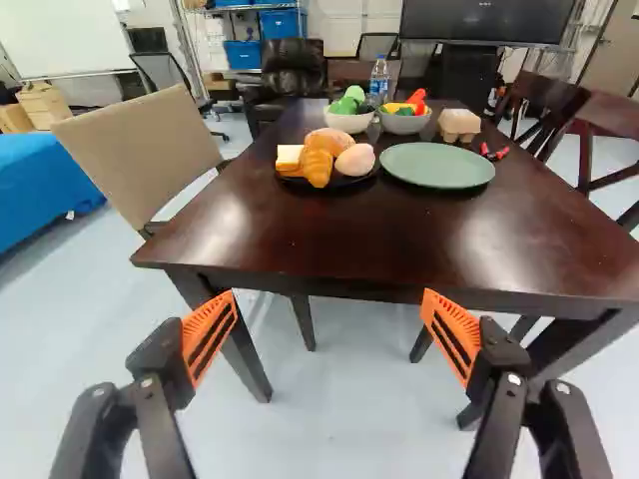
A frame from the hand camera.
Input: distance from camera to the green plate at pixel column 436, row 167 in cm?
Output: Roughly 57.1 centimeters.
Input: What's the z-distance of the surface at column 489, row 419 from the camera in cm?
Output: I'd say 9.0 centimeters.
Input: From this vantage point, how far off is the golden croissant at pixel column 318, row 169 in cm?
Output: Roughly 45.7 centimeters from the viewpoint.
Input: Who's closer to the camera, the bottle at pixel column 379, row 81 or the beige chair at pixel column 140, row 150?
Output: The closer one is the beige chair.
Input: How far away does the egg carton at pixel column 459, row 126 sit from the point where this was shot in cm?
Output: 68.0 centimeters.
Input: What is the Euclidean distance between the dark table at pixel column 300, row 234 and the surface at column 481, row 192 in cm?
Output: roughly 38.9 centimeters
